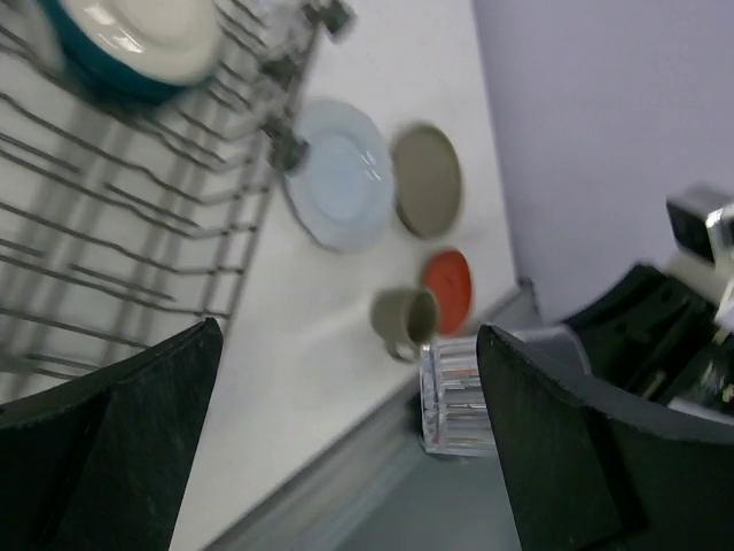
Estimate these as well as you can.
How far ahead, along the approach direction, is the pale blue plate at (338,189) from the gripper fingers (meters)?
0.278 m.
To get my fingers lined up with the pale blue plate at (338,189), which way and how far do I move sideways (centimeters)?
2.5 cm left.
